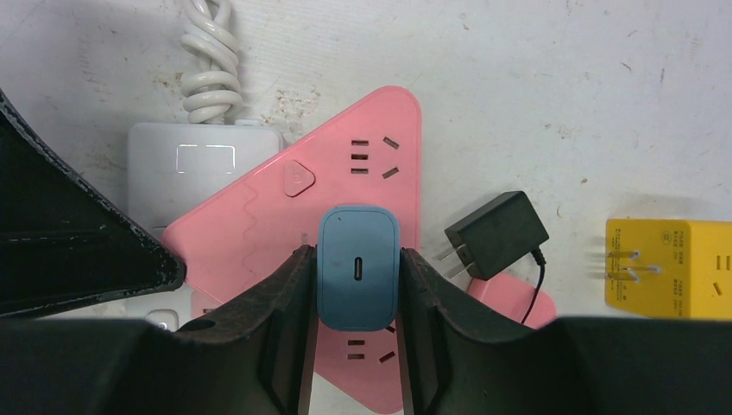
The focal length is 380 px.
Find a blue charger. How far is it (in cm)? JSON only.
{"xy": [359, 228], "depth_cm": 13.6}
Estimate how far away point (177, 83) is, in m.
0.219
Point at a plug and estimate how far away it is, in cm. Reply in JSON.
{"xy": [499, 233], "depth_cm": 22.0}
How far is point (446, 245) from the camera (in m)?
0.241
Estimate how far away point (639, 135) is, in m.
0.265
